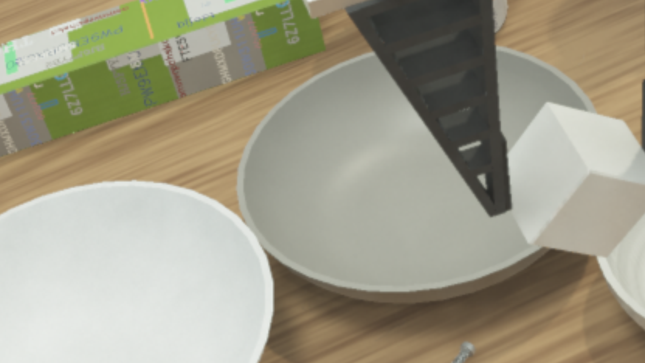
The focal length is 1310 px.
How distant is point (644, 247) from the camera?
0.553 m

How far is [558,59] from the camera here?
2.198 ft

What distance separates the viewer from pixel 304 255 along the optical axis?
0.581m

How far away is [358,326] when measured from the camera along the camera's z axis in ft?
1.855

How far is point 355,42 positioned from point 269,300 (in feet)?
0.767

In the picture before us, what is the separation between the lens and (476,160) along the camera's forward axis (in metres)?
0.351

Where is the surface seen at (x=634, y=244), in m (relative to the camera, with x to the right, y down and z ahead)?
(0.129, 0.026, 0.551)

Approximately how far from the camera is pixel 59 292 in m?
0.594

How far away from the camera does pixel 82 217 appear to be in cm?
59.4

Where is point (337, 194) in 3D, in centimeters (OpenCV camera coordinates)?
(0.7, 0.6, 62.1)

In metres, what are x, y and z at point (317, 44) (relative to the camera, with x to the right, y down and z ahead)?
(-0.003, -0.074, 0.708)

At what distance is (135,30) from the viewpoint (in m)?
0.692

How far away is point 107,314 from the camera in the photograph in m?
0.591
